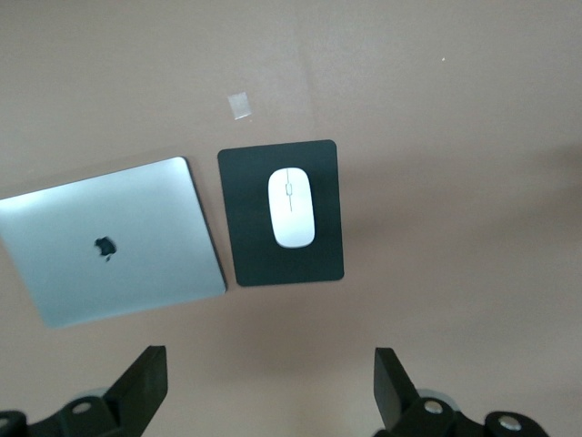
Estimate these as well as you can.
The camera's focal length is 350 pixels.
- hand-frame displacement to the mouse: right by 0 cm, up by 8 cm, forward by 32 cm
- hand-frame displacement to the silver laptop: left by 25 cm, up by 0 cm, forward by 35 cm
